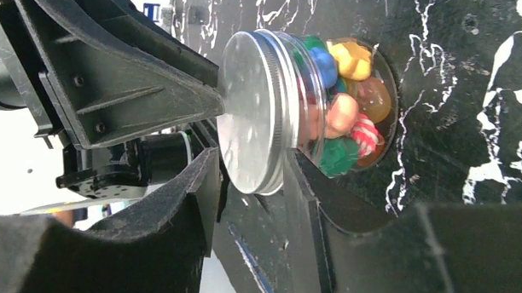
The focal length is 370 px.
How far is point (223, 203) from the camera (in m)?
0.404
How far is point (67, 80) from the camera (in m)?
0.190
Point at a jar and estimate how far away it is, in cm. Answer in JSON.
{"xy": [306, 88], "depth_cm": 16.5}
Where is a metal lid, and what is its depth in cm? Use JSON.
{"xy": [251, 82], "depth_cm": 17.7}
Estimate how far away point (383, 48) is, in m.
0.195
